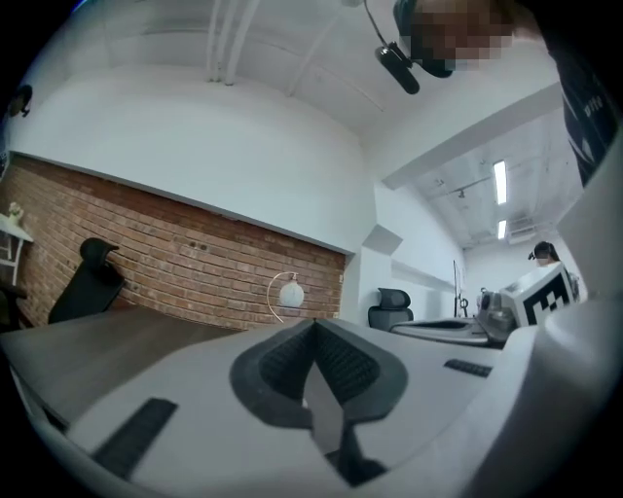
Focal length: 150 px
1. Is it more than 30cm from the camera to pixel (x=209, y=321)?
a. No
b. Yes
b
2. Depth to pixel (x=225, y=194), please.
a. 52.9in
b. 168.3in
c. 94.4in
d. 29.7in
d
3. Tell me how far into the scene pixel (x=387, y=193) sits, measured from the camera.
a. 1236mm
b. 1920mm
a
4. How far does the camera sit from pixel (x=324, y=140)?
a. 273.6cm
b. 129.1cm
b
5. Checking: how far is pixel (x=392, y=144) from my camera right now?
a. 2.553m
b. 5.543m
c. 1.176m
c
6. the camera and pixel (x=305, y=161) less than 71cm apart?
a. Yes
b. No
b
